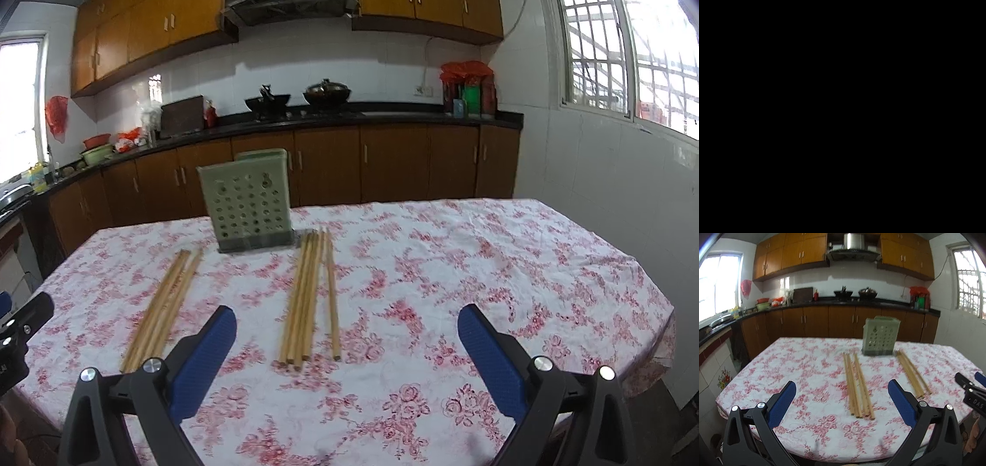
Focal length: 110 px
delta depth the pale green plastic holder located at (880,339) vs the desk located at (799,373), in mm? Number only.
74
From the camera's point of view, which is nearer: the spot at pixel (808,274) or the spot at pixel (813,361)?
spot at pixel (813,361)
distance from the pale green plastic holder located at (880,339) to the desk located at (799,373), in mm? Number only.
305
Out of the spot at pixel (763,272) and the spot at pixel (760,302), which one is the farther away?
spot at pixel (760,302)
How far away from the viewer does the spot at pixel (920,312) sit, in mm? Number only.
1385
